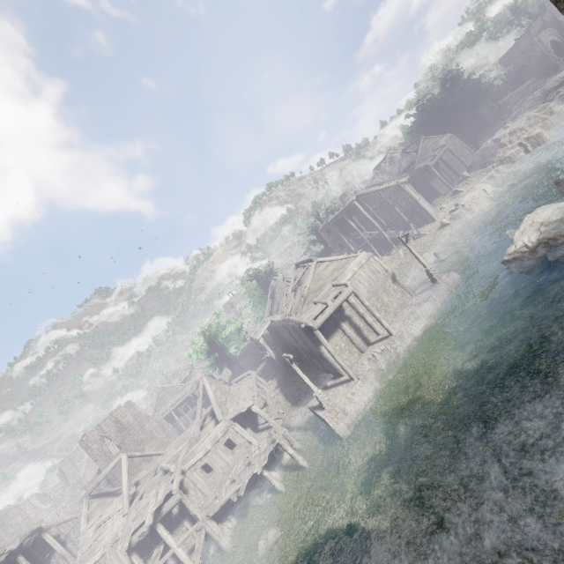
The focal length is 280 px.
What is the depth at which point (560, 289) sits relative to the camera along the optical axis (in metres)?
14.4

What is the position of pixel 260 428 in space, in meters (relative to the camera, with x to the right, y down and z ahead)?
(-1.81, 12.30, 23.64)

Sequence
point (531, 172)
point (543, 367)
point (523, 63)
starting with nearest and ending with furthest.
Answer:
point (543, 367) → point (531, 172) → point (523, 63)

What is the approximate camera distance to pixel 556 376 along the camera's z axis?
10.9 m

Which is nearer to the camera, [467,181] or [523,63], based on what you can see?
[467,181]

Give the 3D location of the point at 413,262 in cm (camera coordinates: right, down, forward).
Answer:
(1492, -225, 3194)

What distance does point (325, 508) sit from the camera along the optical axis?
49.1ft

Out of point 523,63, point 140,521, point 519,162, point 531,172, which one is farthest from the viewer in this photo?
point 523,63

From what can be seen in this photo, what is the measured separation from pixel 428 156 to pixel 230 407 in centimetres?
4371

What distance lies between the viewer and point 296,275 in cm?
2662

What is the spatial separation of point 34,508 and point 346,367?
205 ft

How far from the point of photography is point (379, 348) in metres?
21.6

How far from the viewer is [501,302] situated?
56.4 ft

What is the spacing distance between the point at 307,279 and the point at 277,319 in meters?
7.20

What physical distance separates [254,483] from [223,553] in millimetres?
4142

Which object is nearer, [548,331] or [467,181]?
[548,331]

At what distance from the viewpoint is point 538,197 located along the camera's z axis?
23781mm

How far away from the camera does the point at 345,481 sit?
15.3m

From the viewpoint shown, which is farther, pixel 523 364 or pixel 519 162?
pixel 519 162

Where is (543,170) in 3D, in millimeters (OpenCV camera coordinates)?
(25437, -10853, 27453)

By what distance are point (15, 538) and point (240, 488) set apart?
796 inches

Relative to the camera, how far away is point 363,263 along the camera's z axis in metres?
25.0

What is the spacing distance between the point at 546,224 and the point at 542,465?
1477cm
